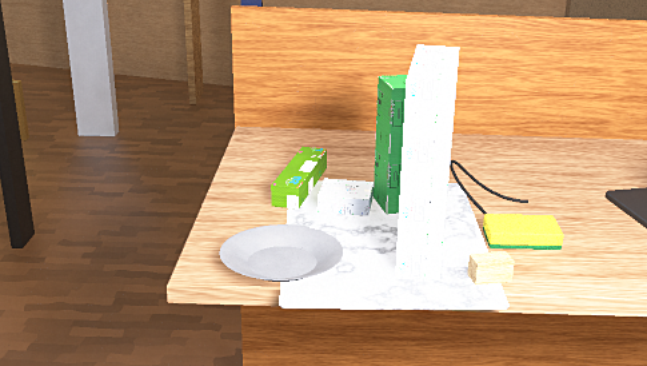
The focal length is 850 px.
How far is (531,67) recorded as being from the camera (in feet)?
5.61

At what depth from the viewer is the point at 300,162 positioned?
1.44m

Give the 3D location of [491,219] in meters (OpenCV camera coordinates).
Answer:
(0.253, 0.055, 1.262)

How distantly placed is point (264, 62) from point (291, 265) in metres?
0.68

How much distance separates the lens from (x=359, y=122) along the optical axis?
177.1 cm

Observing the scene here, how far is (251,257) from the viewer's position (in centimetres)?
118.5

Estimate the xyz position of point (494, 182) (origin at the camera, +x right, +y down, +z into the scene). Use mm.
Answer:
(299, -1, 1471)

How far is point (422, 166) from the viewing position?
3.542 feet

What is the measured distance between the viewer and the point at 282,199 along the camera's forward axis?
134.8 centimetres

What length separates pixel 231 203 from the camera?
1.37 meters

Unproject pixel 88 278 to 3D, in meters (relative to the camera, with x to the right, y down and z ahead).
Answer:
(-0.743, 0.303, 2.717)

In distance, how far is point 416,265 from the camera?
3.716ft

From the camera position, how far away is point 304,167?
1415 mm

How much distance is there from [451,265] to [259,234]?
10.99 inches
